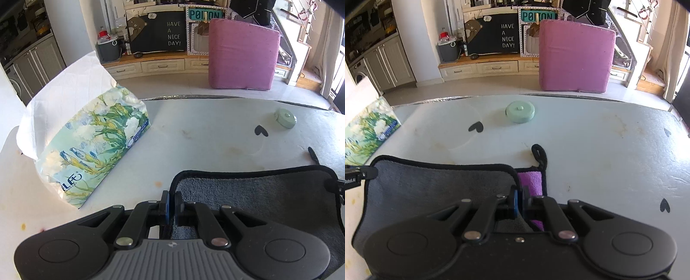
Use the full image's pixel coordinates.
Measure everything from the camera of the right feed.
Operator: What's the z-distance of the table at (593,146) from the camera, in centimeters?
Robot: Around 23.7 cm.
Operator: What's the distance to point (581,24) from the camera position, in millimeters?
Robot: 1006 mm.
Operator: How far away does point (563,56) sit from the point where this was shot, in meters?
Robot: 1.245 m.
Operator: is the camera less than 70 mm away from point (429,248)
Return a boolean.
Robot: true
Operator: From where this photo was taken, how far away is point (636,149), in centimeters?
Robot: Somewhere near 23.1 cm.
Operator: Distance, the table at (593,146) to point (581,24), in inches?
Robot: That's roughly 54.8 in.
